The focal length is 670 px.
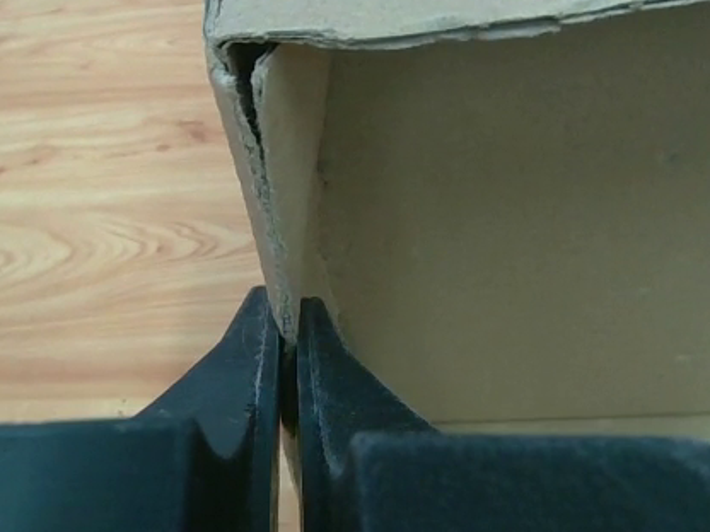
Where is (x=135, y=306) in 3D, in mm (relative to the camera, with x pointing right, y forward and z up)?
(-97, 289, -18)

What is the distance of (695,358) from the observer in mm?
206

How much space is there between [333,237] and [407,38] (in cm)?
9.0

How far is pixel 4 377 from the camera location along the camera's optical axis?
271 mm

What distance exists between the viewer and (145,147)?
0.355 meters

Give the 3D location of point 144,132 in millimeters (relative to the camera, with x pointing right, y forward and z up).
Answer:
(-119, 364, 76)

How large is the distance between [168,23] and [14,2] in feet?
0.471

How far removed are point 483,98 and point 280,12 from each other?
0.074m

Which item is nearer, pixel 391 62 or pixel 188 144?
pixel 391 62

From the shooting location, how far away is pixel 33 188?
34.2 cm

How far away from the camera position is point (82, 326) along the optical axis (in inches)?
11.16

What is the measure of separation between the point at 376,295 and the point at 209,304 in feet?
0.409

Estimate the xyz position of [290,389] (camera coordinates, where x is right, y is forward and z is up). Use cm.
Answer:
(-1.0, 10.4, -1.9)

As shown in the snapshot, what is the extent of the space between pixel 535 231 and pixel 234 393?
109 mm

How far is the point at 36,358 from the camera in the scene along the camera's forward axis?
0.902 feet

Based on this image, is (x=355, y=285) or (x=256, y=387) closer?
(x=256, y=387)

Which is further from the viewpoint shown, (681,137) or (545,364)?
(545,364)

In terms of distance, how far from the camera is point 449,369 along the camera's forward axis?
0.203 m

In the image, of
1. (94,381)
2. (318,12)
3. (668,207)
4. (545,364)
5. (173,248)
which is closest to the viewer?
(318,12)

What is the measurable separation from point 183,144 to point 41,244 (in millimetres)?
91

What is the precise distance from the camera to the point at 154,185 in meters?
0.336

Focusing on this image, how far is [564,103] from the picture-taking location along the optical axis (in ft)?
0.502

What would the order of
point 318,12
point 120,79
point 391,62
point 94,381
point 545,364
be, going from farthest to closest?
1. point 120,79
2. point 94,381
3. point 545,364
4. point 391,62
5. point 318,12
